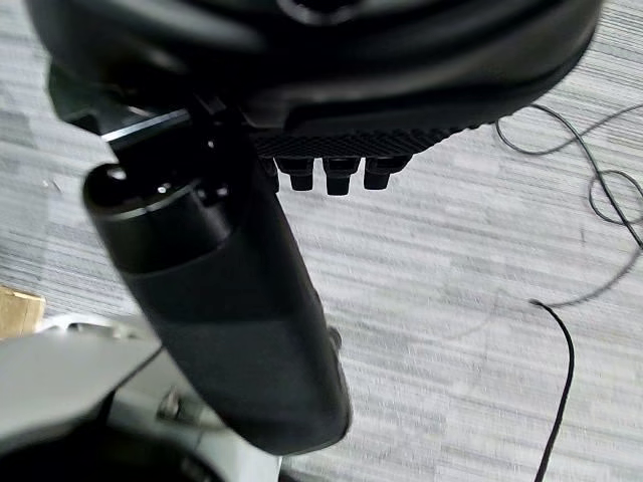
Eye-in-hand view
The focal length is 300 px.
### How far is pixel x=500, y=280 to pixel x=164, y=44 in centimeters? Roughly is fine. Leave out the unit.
71

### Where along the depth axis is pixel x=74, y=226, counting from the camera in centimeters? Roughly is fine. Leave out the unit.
68

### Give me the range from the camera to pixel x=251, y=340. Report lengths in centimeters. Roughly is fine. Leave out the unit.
7

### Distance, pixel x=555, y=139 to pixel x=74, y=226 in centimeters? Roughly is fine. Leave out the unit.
106

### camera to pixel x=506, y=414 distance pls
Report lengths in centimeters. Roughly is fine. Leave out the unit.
61

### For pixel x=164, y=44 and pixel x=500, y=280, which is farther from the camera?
pixel x=500, y=280

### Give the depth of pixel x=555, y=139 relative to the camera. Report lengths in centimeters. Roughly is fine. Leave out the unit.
64

